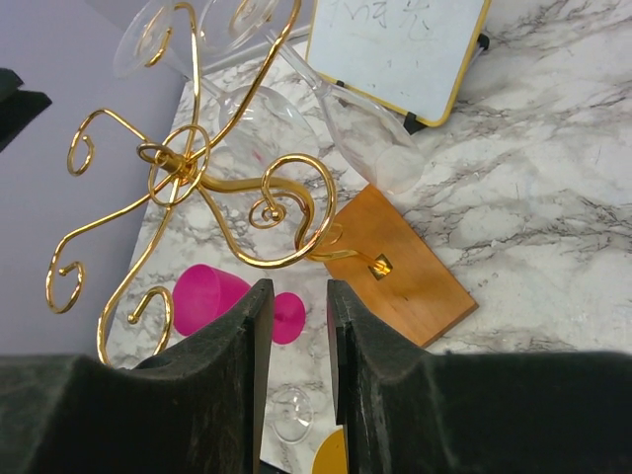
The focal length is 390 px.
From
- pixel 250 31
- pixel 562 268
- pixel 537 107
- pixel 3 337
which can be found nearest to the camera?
pixel 250 31

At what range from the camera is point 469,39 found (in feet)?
1.431

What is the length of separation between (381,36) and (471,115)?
164 millimetres

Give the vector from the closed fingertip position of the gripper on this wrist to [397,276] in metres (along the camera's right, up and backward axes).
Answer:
(0.102, -0.027, -0.315)

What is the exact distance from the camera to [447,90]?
46.9 cm

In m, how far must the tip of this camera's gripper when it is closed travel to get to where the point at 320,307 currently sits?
0.393

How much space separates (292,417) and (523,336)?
11.76 inches

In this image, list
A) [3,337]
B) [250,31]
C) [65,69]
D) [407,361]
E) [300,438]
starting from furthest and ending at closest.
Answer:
[65,69] → [3,337] → [300,438] → [250,31] → [407,361]

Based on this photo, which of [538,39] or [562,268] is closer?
[562,268]

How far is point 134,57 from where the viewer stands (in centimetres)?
28.0

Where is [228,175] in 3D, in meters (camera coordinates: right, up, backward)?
(-0.169, 0.120, -0.734)

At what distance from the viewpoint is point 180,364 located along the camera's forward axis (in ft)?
0.232

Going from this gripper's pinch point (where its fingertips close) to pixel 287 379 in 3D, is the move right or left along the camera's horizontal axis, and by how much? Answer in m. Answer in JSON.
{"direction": "left", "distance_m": 0.034}

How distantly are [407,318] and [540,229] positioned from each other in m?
0.172

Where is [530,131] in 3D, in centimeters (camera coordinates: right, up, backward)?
(24.8, 12.4, -44.8)

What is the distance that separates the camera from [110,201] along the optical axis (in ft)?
2.747

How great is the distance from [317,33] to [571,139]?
40.9cm

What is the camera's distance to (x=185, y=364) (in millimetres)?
71

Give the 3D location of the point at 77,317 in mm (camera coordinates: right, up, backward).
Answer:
(-491, -160, -785)

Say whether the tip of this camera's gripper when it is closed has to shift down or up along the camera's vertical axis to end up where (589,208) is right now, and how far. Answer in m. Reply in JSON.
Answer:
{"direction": "up", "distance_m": 0.049}

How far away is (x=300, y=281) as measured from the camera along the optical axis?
0.566 metres

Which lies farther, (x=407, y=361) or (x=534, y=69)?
(x=534, y=69)

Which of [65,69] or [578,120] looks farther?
[65,69]

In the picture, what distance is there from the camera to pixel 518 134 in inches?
17.92

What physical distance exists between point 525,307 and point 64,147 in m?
0.843

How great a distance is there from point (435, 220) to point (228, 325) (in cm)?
42.1

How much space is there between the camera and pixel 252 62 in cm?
80.9
